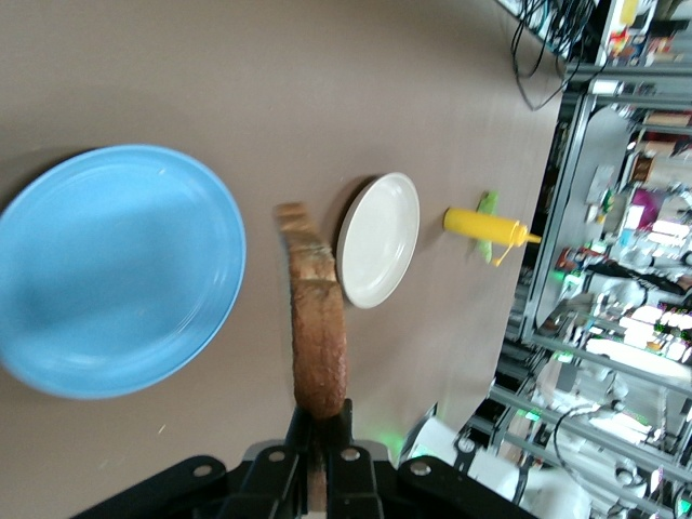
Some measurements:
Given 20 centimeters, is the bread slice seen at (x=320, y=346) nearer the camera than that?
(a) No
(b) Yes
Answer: b
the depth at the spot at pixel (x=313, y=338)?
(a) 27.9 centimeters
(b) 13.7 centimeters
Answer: b
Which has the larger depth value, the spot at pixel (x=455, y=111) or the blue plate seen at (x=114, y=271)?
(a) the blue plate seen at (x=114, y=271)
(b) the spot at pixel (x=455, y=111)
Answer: b
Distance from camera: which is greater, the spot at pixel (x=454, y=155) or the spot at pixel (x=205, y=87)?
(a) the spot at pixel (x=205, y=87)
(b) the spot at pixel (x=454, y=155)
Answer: b
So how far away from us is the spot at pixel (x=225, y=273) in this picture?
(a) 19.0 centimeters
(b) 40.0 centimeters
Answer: b
